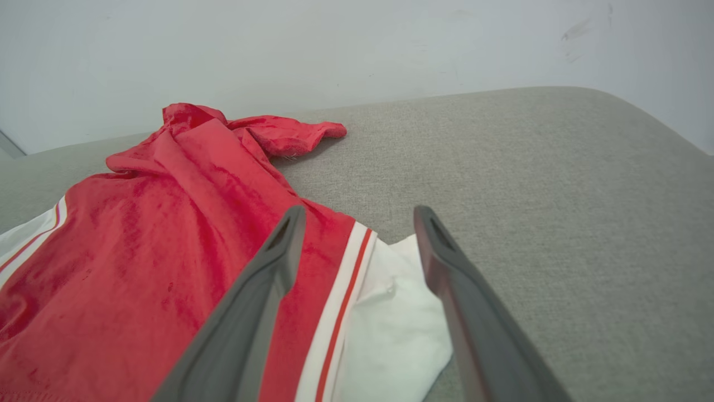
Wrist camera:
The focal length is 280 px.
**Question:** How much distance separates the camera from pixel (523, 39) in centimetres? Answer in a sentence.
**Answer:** The depth is 47.5 cm.

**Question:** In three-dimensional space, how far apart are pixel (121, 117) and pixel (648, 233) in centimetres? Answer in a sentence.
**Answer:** They're about 90.7 cm apart.

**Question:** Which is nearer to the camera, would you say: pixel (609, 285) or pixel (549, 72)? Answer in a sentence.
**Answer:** I'd say pixel (609, 285).

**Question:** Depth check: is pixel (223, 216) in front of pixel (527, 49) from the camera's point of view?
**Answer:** Yes

